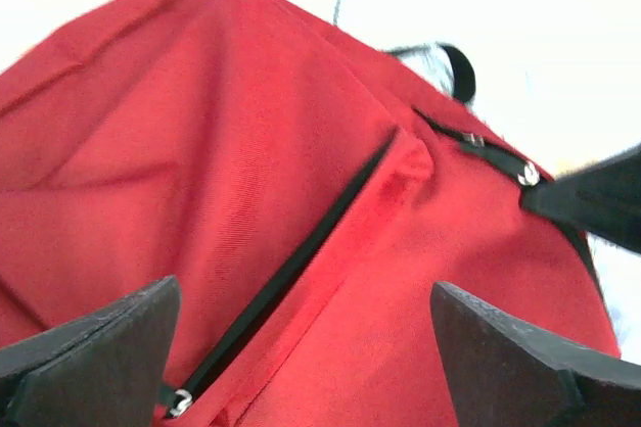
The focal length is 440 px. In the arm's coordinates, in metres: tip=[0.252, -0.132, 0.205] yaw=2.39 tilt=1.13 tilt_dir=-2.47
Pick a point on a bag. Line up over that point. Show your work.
Bag: pixel (203, 144)
Spot straight below the gripper: (248, 308)
Error right in the picture: about -0.029 m
Error up in the picture: about 0.095 m
Picture right, in the arm's axes = (cos(yaw), sin(yaw)) = (cos(2.39), sin(2.39)) = (-0.731, 0.683)
Picture up, in the arm's axes = (-sin(yaw), cos(yaw)) = (-0.683, -0.731)
Move = error right * picture right + error up * picture up = -0.029 * (-0.731, 0.683) + 0.095 * (-0.683, -0.731) = (-0.044, -0.089) m
Target = tip + move = (0.252, -0.132) + (-0.044, -0.089) = (0.208, -0.221) m
Distance to move = sqrt((-0.044)^2 + (-0.089)^2) = 0.099 m
Lined up to begin with (within 0.02 m)? 0.099 >= 0.02, so no
